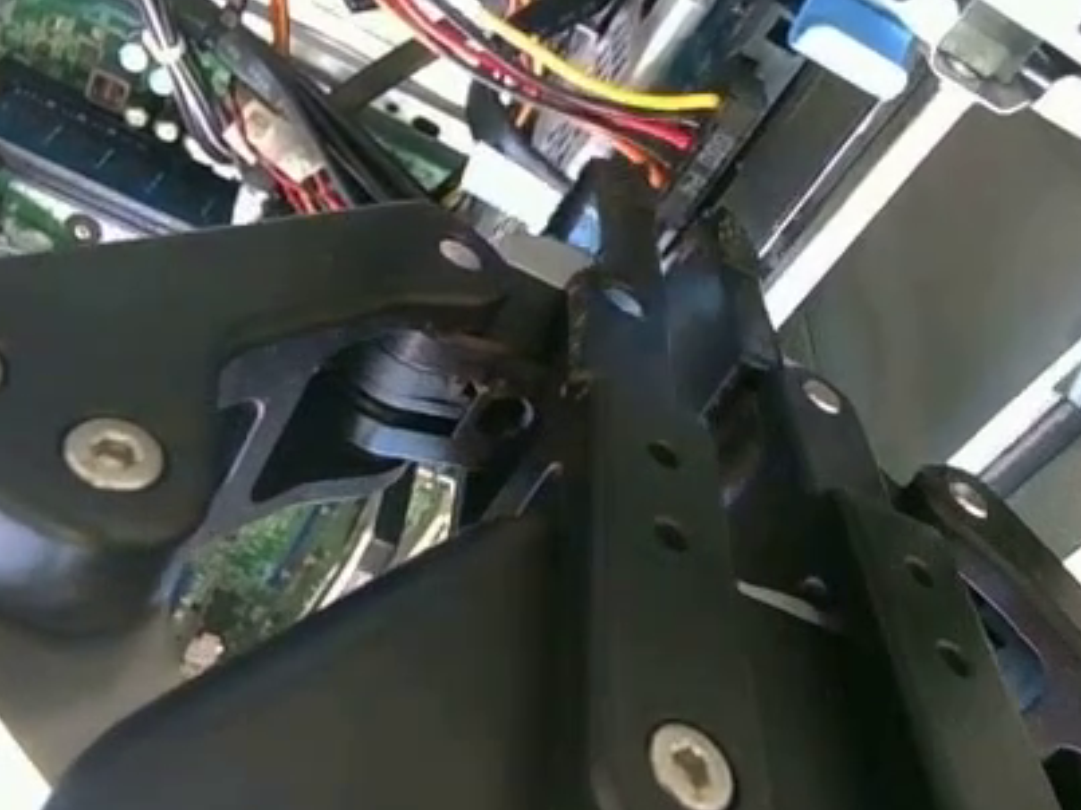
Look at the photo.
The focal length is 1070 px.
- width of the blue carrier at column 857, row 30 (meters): 0.011
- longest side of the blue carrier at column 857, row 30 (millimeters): 17
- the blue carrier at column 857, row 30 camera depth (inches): 5.6
